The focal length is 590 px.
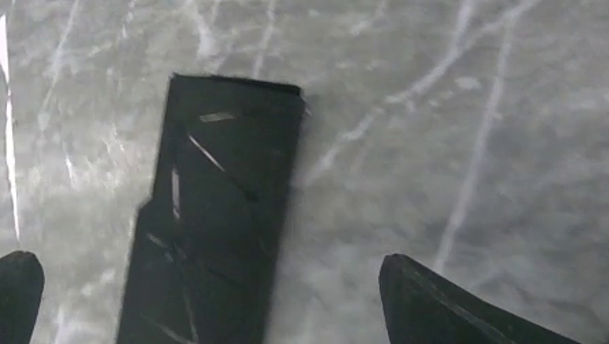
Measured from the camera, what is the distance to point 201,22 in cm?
25.3

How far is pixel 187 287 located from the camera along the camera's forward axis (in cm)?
22.1

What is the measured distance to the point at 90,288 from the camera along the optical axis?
0.826ft

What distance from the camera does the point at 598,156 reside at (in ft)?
0.84

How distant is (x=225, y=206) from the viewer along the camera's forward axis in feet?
0.73

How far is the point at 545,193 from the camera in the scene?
0.839 ft

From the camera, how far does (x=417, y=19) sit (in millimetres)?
255

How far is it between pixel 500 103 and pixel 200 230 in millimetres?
134

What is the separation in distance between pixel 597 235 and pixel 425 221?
0.07m

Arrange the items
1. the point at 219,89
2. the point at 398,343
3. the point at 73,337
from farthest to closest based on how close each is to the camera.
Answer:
the point at 73,337, the point at 219,89, the point at 398,343

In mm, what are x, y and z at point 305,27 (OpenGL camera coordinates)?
(-1, 61, -254)

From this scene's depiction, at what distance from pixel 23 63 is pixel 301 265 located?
15.1cm

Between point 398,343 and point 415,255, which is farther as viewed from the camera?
point 415,255

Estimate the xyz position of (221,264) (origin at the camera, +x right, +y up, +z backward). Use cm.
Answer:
(-3.2, -3.5, -22.1)

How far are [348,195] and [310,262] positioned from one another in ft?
0.11

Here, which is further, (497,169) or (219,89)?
(497,169)

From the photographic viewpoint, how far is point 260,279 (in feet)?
0.74

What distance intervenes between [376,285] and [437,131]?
0.07m

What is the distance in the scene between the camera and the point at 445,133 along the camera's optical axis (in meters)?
0.26

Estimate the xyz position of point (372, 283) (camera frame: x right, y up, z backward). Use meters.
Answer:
(0.028, -0.047, -0.254)

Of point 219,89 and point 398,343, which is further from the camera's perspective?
point 219,89

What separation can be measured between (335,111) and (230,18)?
6.0 centimetres

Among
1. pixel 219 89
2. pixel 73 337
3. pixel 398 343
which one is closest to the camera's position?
pixel 398 343
